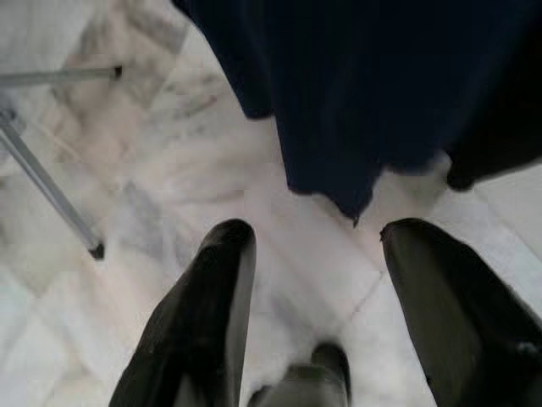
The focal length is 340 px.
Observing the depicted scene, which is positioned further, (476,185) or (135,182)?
(135,182)

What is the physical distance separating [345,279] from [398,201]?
18.1cm

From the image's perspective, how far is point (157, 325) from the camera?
60 mm

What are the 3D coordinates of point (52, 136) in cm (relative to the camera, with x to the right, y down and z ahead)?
(-56.9, -15.7, 87.6)

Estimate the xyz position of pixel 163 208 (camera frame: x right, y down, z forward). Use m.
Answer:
(-0.245, 0.024, 0.764)

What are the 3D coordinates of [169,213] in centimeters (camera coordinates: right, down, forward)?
(-22.8, 3.5, 75.8)

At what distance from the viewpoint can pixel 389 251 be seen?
103 mm

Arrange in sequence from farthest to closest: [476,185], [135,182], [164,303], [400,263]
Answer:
[135,182]
[476,185]
[400,263]
[164,303]

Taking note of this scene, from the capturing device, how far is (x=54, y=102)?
896mm

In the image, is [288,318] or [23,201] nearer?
[288,318]

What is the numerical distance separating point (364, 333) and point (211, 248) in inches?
24.34

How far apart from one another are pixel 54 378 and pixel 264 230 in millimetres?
565

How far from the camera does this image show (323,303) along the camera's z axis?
64.3cm

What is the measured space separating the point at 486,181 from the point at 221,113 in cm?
56.4

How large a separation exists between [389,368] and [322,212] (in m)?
0.304

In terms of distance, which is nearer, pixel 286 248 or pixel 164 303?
pixel 164 303

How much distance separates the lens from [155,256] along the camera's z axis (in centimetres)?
74.1

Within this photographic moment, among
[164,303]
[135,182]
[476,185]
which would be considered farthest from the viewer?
[135,182]

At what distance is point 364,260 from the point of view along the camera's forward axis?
64.4cm

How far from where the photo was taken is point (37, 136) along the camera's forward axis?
88.5 cm

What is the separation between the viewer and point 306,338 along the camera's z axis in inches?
25.05

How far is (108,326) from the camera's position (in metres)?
0.731

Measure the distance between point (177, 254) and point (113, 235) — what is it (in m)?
0.171
